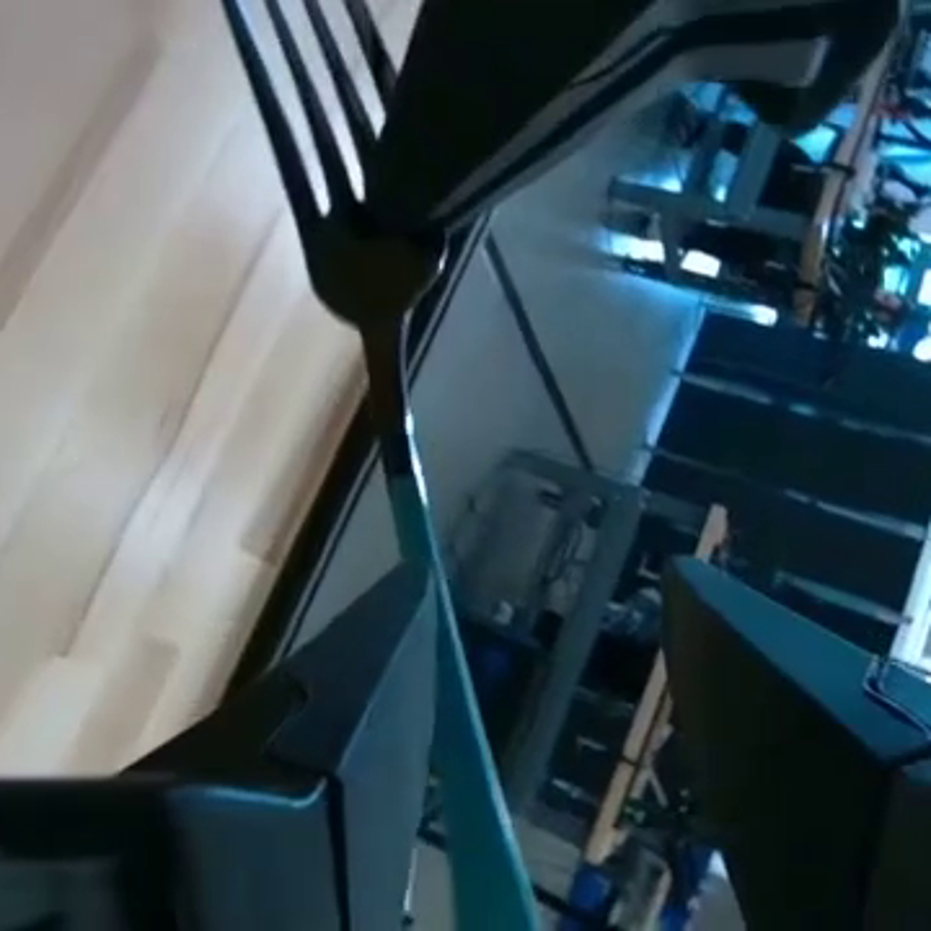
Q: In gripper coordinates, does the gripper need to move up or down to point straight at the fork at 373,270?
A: Up
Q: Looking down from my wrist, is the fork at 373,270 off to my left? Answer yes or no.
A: Yes
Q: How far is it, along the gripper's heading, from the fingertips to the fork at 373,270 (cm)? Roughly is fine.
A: ~5 cm
